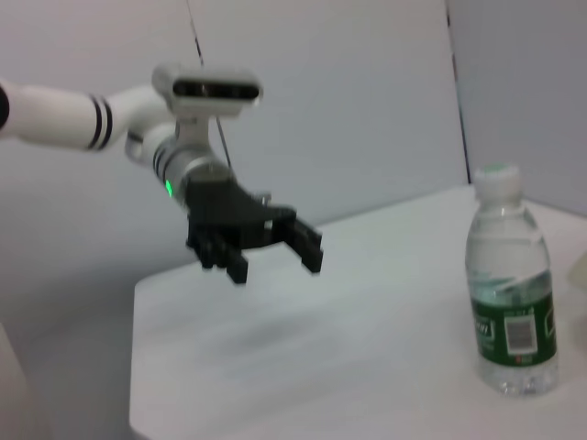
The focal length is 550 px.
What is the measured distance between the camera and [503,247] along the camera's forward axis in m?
0.403

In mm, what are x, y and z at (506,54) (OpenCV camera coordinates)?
(292, -236, 791)

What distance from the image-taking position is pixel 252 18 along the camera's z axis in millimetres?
836

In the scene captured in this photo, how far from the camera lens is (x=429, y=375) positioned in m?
0.484

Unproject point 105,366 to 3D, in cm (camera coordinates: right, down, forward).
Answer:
(-31.9, 23.9, 92.3)

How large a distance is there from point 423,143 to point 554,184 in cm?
23.9

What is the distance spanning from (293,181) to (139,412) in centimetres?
48.8

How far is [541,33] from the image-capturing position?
0.712 m

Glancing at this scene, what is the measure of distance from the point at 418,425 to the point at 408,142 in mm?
603

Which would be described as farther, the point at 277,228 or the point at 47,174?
the point at 47,174

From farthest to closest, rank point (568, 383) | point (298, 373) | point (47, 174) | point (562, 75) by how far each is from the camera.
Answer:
point (47, 174) → point (562, 75) → point (298, 373) → point (568, 383)

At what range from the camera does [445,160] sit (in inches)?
38.20

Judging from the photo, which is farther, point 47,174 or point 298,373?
point 47,174

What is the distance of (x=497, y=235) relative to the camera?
15.92 inches

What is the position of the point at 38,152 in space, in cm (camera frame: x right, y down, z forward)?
(-37.9, -10.0, 81.3)

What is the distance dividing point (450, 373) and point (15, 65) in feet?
2.285

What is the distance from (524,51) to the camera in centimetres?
75.3

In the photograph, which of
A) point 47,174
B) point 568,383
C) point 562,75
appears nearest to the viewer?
point 568,383

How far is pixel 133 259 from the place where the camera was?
0.890 m

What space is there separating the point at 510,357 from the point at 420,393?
0.083 m

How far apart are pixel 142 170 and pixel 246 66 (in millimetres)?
225

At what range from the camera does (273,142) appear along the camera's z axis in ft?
2.940

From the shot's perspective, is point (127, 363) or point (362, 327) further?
point (127, 363)
